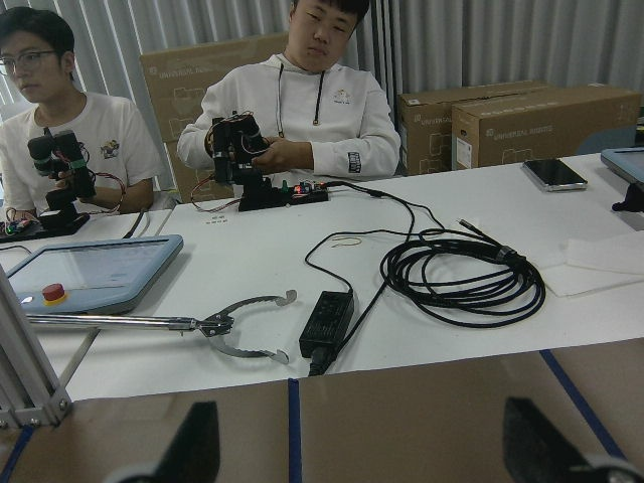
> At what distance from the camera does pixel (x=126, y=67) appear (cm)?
It's about 295.2 centimetres away.
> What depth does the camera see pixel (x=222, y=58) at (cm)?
Close to 258.0 centimetres.
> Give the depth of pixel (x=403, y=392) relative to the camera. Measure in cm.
Roughly 41.4 centimetres from the viewpoint.
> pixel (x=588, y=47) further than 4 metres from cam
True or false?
False.
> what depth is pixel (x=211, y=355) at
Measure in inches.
The camera is 23.7 inches from pixel (x=211, y=355).
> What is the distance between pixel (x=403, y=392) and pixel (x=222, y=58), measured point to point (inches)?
I get 99.5 inches.
